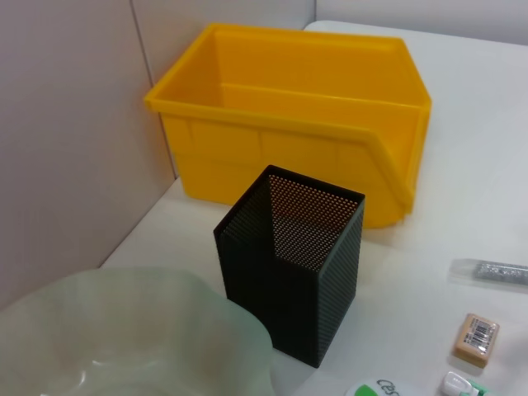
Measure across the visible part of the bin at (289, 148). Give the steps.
Actual size ≈ 24.2 cm
Opposite edges: (148, 93), (425, 140)
Size in the image = √((425 − 148)² + (140 − 93)²) = 281 px
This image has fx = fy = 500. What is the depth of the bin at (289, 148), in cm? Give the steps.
Depth = focal length × actual size / size in the image = 500 × 24.2 / 281 = 43.1 cm
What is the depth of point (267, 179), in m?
0.35
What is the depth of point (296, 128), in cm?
37.0
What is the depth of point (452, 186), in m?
0.48
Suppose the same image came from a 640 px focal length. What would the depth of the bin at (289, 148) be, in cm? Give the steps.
Depth = focal length × actual size / size in the image = 640 × 24.2 / 281 = 55.1 cm
